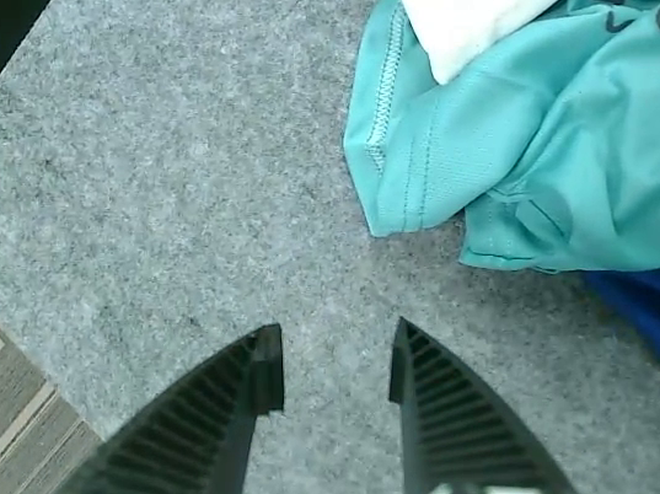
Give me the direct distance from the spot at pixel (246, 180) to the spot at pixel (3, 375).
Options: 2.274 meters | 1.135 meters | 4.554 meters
1.135 meters
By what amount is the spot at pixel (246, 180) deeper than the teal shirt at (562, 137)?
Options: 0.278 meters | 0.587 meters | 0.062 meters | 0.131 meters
0.062 meters
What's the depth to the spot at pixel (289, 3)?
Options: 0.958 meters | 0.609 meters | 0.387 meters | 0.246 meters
0.246 meters
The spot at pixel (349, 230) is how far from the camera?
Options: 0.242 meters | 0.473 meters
0.242 meters
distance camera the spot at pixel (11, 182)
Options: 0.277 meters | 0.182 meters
0.277 meters
